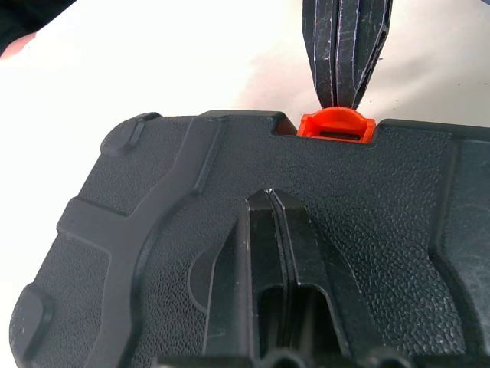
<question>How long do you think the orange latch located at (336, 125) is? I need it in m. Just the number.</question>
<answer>0.028</answer>
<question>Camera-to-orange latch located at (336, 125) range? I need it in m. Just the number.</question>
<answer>0.114</answer>
